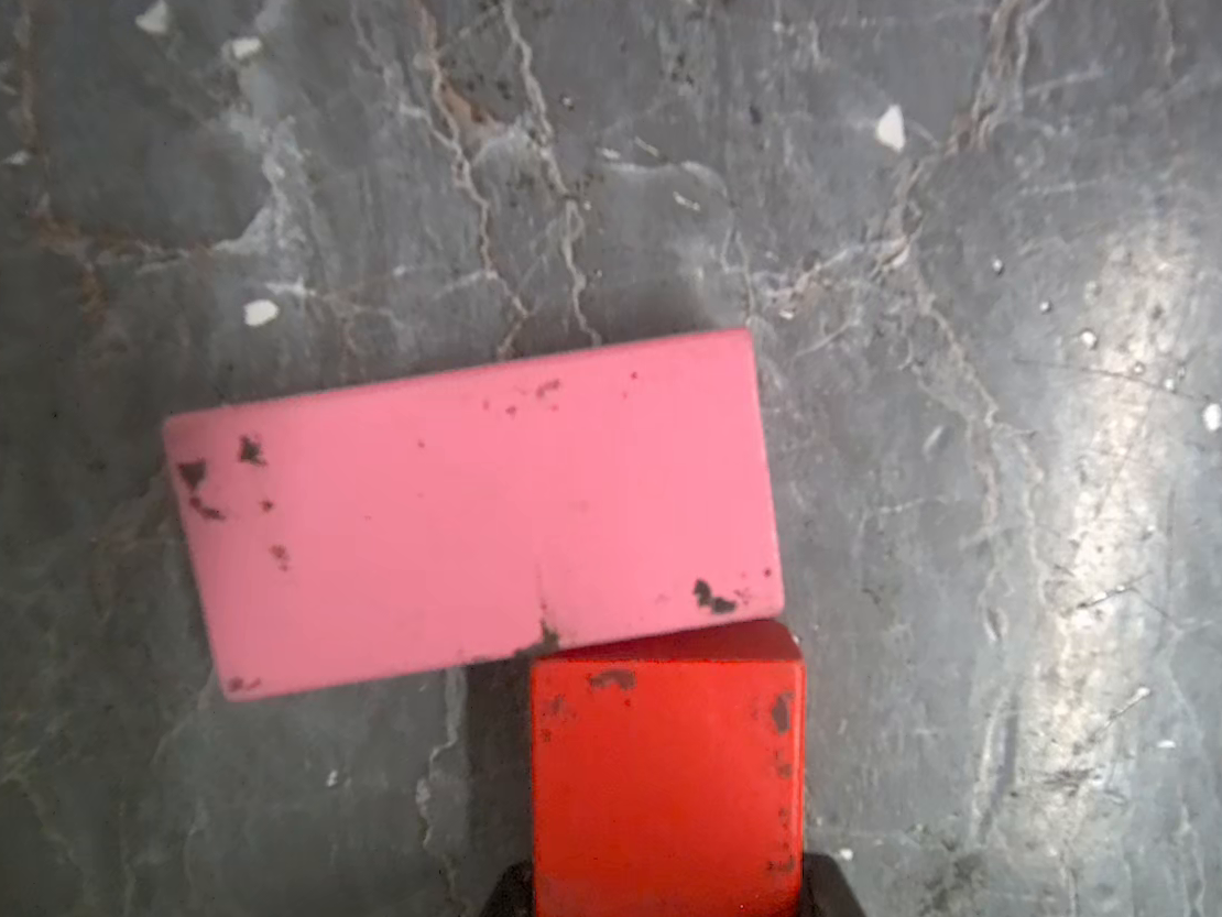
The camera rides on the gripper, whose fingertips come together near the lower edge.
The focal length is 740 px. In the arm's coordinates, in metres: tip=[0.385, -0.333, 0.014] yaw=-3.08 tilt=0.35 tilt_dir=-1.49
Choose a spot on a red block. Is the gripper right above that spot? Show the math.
Red block: at (663, 781)
Where the gripper would land: (672, 915)
Offset right in the picture: about 0.000 m
Offset up in the picture: about 0.027 m
Picture right, in the arm's axes = (cos(yaw), sin(yaw)) = (cos(-3.08), sin(-3.08)) = (-0.998, -0.062)
Picture up, in the arm's axes = (-sin(yaw), cos(yaw)) = (0.062, -0.998)
Move = offset right * picture right + offset up * picture up = 0.000 * (-0.998, -0.062) + 0.027 * (0.062, -0.998) = (0.002, -0.027) m
New position = tip + move = (0.385, -0.333) + (0.002, -0.027) = (0.387, -0.360) m
Distance to move = sqrt(0.002^2 + (-0.027)^2) = 0.027 m
Lined up (within 0.02 m)? 0.027 >= 0.02, so no
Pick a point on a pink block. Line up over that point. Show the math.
Pink block: at (472, 513)
Where the gripper would land: (672, 915)
Offset right in the picture: about -0.019 m
Offset up in the picture: about 0.051 m
Picture right, in the arm's axes = (cos(yaw), sin(yaw)) = (cos(-3.08), sin(-3.08)) = (-0.998, -0.062)
Picture up, in the arm's axes = (-sin(yaw), cos(yaw)) = (0.062, -0.998)
Move = offset right * picture right + offset up * picture up = -0.019 * (-0.998, -0.062) + 0.051 * (0.062, -0.998) = (0.022, -0.050) m
New position = tip + move = (0.385, -0.333) + (0.022, -0.050) = (0.407, -0.383) m
Distance to move = sqrt(0.022^2 + (-0.050)^2) = 0.055 m
Lined up to begin with (within 0.02 m)? 0.055 >= 0.02, so no
